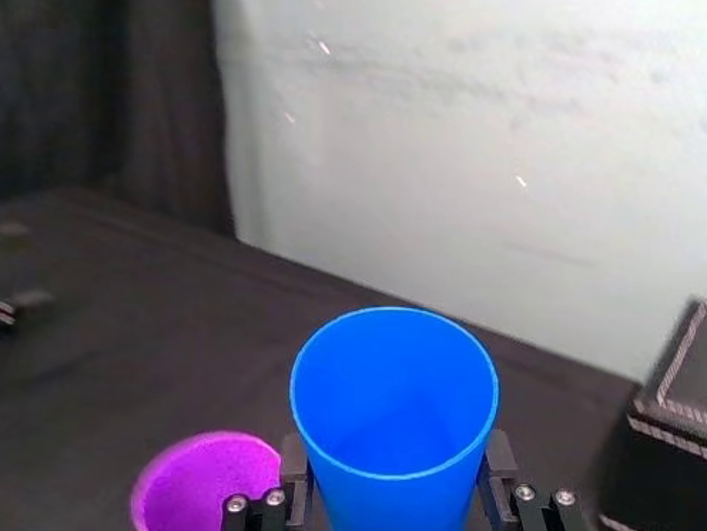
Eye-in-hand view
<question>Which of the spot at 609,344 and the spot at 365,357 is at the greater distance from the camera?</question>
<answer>spot at 609,344</answer>
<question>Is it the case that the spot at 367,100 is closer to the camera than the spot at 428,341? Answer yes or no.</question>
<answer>No.</answer>
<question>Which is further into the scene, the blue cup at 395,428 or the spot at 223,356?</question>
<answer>spot at 223,356</answer>
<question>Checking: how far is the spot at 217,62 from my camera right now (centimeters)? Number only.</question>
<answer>84.6</answer>
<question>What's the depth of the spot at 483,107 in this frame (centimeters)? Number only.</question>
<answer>70.1</answer>
